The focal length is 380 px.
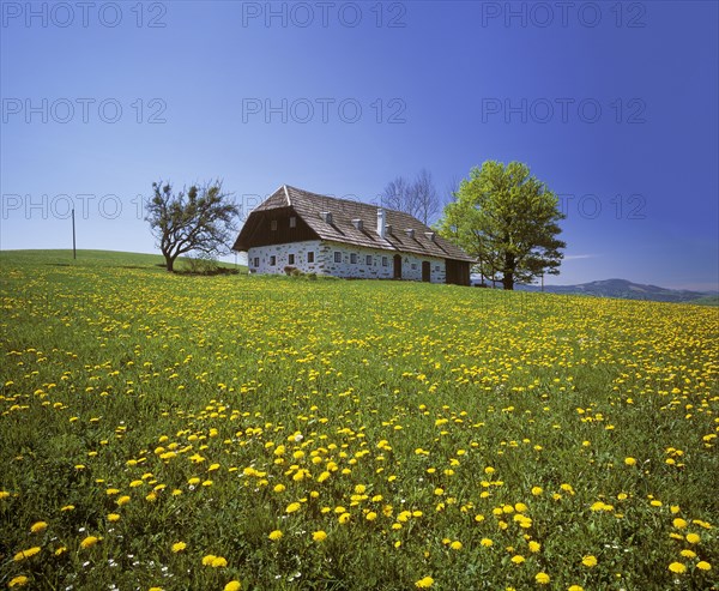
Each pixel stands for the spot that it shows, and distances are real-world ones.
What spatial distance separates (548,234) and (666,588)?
1670 inches

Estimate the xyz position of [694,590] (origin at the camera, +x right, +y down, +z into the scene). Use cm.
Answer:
(197, 173, 225)

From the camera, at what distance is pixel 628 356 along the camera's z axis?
8.24m

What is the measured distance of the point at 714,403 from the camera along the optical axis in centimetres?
517

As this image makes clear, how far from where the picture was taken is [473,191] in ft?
138

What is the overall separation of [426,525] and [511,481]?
98 centimetres

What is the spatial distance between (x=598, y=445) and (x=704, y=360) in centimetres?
628

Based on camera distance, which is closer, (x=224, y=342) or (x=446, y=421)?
(x=446, y=421)

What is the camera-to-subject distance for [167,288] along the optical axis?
18406 mm

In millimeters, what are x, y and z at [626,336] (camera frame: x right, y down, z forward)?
(7523, 1150, 10812)

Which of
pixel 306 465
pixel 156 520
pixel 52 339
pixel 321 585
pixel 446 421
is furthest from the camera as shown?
pixel 52 339

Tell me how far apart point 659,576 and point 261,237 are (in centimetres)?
3657

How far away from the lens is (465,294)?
21.7 m

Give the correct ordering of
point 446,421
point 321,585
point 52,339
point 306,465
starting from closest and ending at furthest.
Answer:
1. point 321,585
2. point 306,465
3. point 446,421
4. point 52,339

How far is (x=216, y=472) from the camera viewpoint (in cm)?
342

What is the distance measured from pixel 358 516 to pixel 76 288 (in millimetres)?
17333

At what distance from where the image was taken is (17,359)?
20.0ft

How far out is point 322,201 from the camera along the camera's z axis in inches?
1470

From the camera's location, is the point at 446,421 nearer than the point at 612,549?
No

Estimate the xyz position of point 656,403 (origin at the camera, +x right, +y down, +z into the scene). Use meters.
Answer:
(4.05, 1.47, 5.23)

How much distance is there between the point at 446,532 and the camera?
267 centimetres

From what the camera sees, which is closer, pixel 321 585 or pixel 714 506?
pixel 321 585

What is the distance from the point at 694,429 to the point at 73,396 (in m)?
7.38
